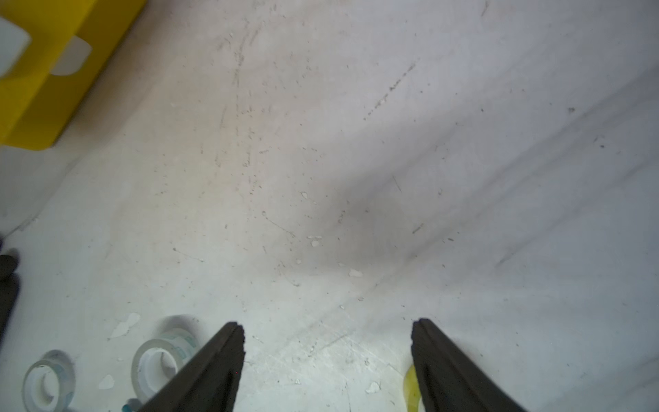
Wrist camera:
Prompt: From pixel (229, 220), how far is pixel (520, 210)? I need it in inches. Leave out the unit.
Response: 8.4

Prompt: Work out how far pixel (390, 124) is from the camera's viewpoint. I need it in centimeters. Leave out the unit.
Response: 17.6

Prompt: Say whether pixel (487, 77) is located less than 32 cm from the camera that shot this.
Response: Yep.

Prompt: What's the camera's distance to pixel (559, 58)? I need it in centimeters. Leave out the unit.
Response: 15.9

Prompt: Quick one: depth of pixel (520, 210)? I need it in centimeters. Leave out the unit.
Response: 15.5

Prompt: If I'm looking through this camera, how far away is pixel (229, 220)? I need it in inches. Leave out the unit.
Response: 7.6

